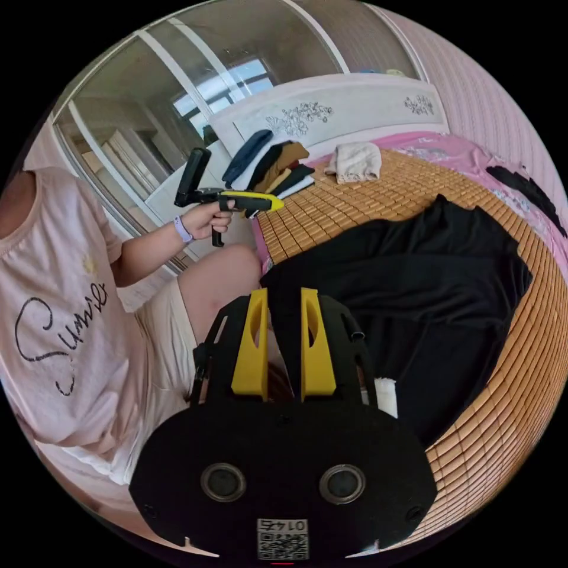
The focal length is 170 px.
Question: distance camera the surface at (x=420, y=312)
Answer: 18.9 centimetres, roughly.

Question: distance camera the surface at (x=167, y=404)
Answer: 19.6 centimetres, roughly.

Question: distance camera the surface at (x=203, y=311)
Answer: 32.1 centimetres, roughly.

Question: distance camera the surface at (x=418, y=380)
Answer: 14.8 centimetres, roughly.

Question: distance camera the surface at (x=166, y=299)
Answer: 29.8 centimetres, roughly.

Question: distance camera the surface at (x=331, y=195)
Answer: 45.7 centimetres, roughly.

